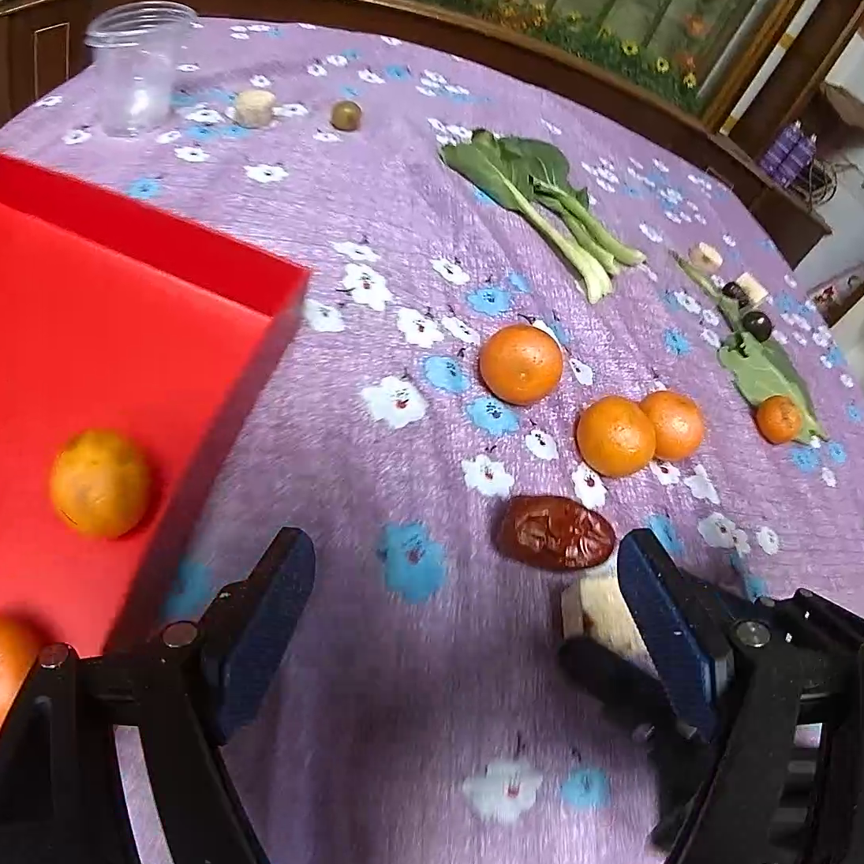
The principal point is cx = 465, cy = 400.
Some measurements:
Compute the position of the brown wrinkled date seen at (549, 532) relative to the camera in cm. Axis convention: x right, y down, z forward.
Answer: (2.8, 4.4, 16.0)
